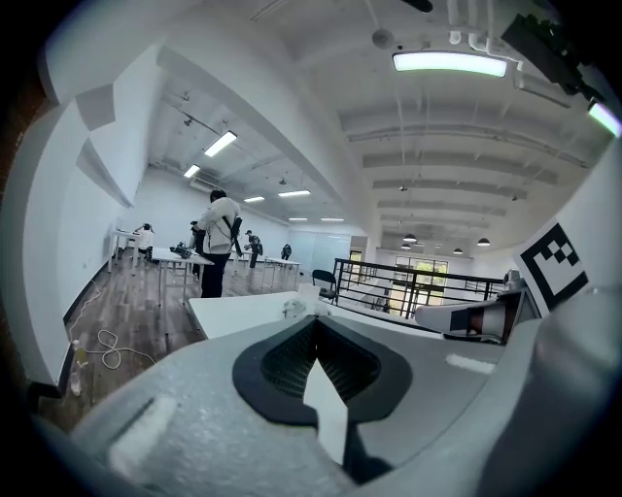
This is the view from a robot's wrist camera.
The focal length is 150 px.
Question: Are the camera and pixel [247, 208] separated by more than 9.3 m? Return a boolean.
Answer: False

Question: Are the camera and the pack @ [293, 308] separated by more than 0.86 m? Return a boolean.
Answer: False

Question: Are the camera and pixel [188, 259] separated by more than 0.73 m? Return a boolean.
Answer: True

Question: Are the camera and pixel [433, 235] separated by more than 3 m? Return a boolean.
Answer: True

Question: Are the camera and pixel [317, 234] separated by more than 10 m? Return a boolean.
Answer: False

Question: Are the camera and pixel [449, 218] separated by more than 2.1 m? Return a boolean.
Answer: True

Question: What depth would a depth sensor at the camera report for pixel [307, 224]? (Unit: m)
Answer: 5.8 m

